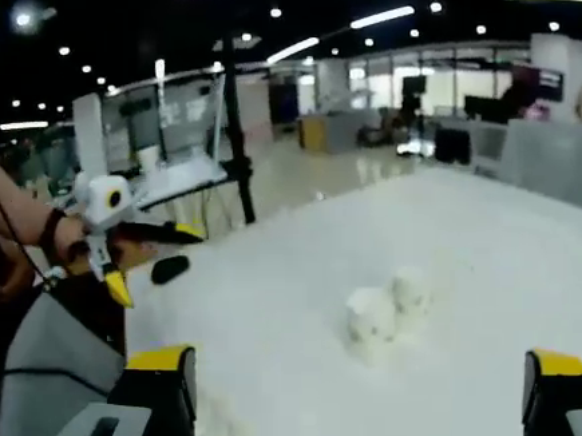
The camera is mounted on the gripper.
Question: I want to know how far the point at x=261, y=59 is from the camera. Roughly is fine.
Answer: 5.76 m

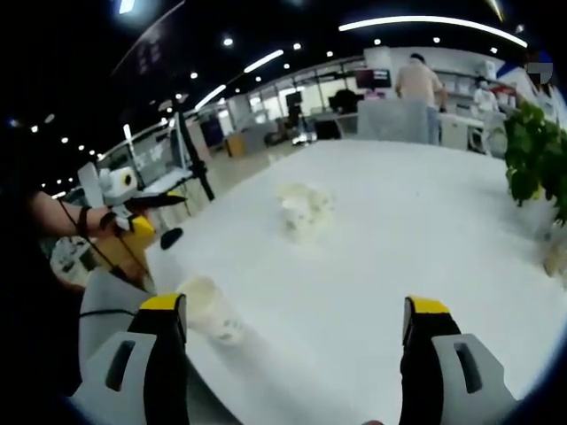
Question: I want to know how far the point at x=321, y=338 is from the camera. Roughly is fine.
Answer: 0.21 m

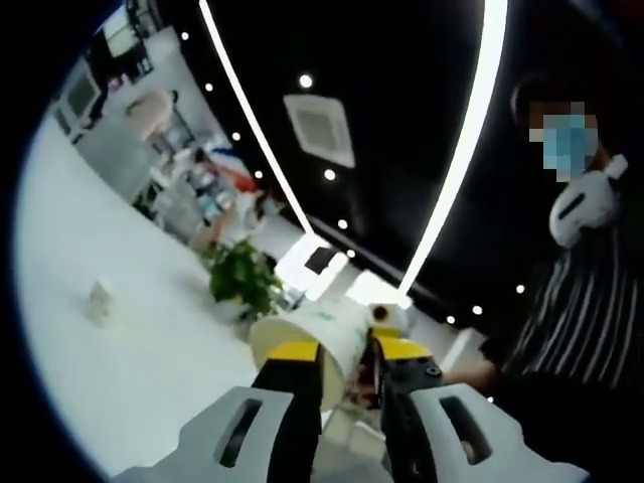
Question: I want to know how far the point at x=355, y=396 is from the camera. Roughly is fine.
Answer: 0.22 m

